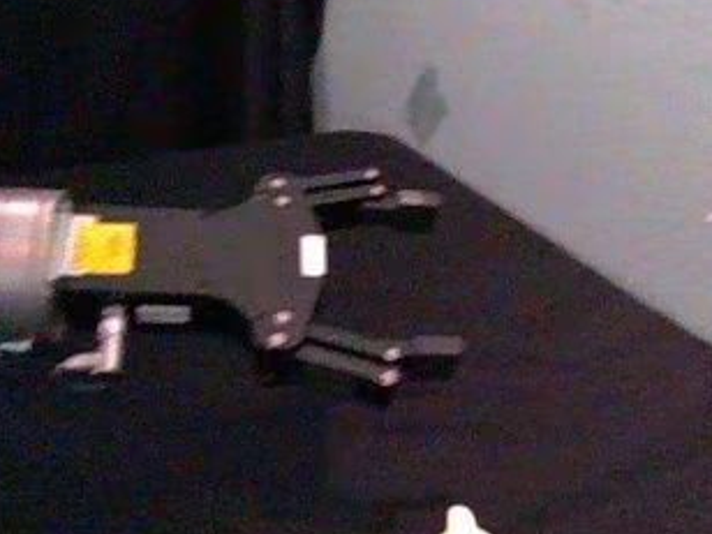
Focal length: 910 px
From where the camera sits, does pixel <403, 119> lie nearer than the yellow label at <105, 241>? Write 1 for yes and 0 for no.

0

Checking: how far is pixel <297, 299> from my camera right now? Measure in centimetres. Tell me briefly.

Pixel <297, 299> appears at a camera distance of 33.7 cm.

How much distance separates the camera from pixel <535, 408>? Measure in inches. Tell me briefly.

The camera sees pixel <535, 408> at a depth of 19.1 in.

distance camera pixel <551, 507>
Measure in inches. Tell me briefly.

The distance from the camera to pixel <551, 507> is 16.4 in.

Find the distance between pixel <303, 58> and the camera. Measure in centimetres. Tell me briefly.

Pixel <303, 58> appears at a camera distance of 96.9 cm.

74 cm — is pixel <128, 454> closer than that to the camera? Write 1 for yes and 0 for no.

1

